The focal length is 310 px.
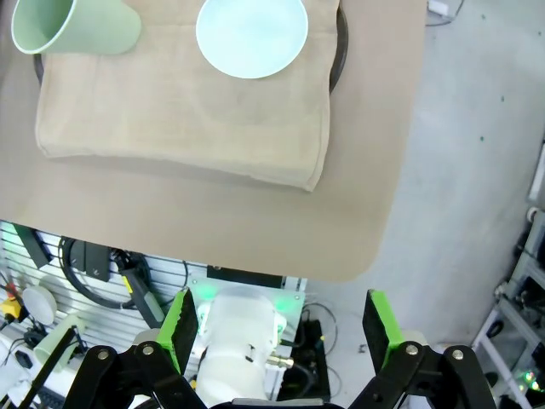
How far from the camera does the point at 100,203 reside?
1.333ft

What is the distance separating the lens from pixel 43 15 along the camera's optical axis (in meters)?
0.200

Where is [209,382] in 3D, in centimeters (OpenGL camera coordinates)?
(-10.0, -25.7, -41.2)

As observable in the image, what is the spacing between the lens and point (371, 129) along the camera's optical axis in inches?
14.33

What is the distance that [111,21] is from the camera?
24.5 centimetres

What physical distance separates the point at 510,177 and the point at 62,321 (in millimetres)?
1920

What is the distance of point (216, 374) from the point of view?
1.371 ft

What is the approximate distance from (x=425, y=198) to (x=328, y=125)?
46.04 inches

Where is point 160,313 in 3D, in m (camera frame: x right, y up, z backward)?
(-0.248, -0.218, -0.606)

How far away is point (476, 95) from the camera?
114.2cm

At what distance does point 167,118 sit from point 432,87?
3.961ft

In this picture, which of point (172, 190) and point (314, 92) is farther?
point (172, 190)

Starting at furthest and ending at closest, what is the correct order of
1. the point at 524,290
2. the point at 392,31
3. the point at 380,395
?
the point at 524,290 → the point at 392,31 → the point at 380,395

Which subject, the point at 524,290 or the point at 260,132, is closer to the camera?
the point at 260,132

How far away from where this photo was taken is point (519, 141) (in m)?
1.194

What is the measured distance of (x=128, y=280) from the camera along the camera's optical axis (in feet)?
1.880

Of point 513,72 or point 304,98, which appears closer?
point 304,98

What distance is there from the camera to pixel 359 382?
1754mm

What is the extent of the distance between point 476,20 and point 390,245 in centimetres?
117.9

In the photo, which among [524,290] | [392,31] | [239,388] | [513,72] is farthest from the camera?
[524,290]

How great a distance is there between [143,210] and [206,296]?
0.918 ft

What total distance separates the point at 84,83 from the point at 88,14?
168mm

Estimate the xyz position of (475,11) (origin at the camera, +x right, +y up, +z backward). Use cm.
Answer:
(92.4, 92.8, -100.0)
